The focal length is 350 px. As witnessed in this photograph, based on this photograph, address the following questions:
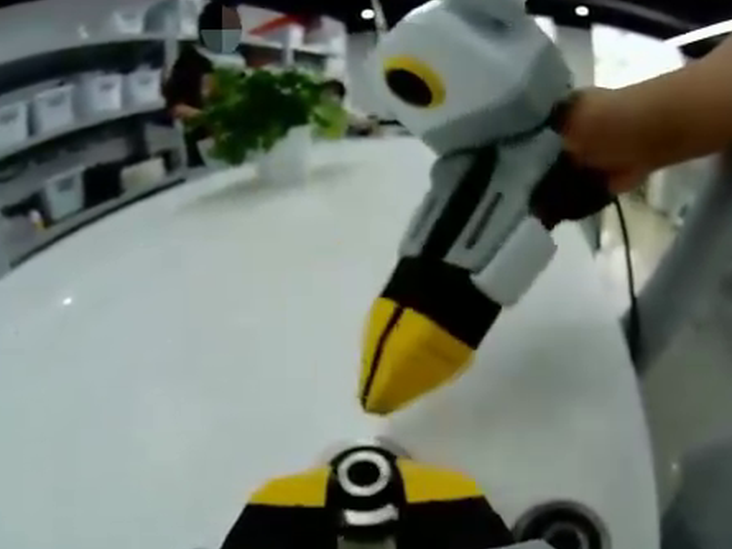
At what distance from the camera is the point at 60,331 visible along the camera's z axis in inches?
10.63

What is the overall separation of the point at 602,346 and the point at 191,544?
0.260 metres

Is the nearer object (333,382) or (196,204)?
(333,382)

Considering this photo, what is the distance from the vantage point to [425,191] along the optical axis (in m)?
0.583

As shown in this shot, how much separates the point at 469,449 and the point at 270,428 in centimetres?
10.0

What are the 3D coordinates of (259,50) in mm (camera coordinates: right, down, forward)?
(-1007, -2224, 2815)

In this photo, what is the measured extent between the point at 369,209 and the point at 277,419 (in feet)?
1.237

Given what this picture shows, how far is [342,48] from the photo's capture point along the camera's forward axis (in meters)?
4.021

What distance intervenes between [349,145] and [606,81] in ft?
14.698

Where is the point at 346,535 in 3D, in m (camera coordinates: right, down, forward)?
(-0.007, 0.096, 0.104)

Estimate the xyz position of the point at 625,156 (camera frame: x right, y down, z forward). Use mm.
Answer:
(123, -59, 127)

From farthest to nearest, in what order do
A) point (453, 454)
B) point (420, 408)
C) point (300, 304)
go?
point (300, 304) → point (420, 408) → point (453, 454)

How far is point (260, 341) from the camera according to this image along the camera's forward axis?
23.4 cm

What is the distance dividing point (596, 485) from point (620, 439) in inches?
1.33

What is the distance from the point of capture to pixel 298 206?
56.1cm

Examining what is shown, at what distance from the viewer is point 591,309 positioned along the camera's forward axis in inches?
9.18

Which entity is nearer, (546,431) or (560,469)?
(560,469)

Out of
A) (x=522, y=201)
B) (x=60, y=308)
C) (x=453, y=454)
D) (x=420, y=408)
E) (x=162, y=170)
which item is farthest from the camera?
(x=162, y=170)

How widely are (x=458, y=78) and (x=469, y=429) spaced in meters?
0.154

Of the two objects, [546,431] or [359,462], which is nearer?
[359,462]

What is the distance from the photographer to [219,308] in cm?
28.0

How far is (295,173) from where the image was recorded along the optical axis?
2.570 ft

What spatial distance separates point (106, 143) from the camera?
1979 millimetres
